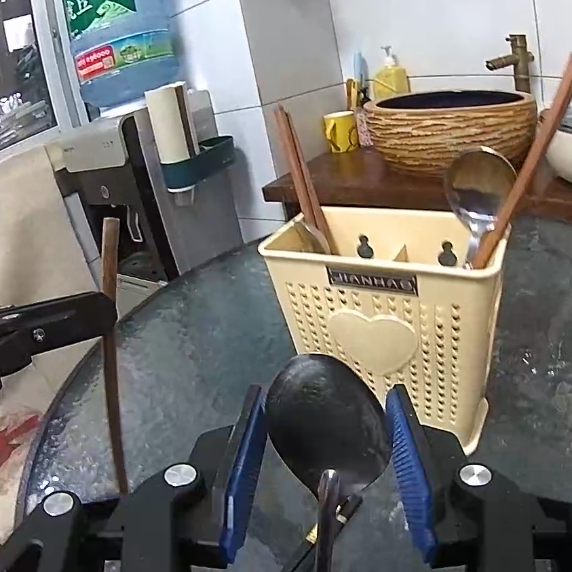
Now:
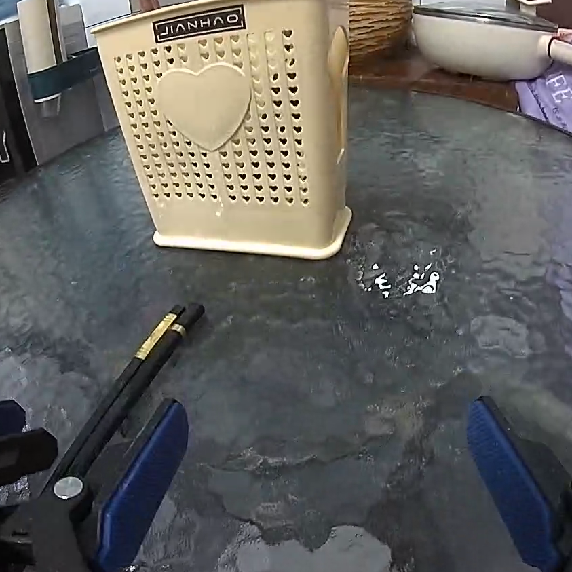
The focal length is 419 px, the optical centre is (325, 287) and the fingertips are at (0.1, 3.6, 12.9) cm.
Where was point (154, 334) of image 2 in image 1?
[323, 522]
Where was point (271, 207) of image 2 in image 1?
[424, 419]
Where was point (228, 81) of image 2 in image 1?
[398, 333]
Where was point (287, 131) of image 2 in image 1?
[445, 375]
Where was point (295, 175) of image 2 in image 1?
[448, 403]
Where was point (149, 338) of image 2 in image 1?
[318, 524]
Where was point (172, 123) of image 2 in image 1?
[342, 346]
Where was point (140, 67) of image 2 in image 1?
[313, 298]
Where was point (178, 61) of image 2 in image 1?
[352, 304]
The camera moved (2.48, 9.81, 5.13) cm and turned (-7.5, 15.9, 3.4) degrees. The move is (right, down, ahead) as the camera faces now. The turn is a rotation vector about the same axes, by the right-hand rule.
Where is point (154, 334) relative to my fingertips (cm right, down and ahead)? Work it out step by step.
In image 1: (323, 522)
Lens distortion: too large to triangulate
Estimated depth: about 20.2 cm
Right of the camera: about -8.8 cm
Down from the camera: about 2.4 cm
From the fingertips = (right, down, depth) - fingertips = (-8.8, 2.4, 20.2) - (0.1, 3.6, 12.9) = (-8.9, -1.2, 7.3) cm
Between the fingers? no
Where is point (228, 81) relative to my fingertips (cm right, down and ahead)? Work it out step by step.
In image 1: (398, 333)
Lens distortion: too large to triangulate
Estimated depth: about 18.9 cm
Right of the camera: about -4.9 cm
Down from the camera: about -10.4 cm
From the fingertips = (right, down, depth) - fingertips = (-4.9, -10.4, 18.9) - (0.1, 3.6, 12.9) = (-5.0, -14.0, 6.0) cm
Between the fingers? no
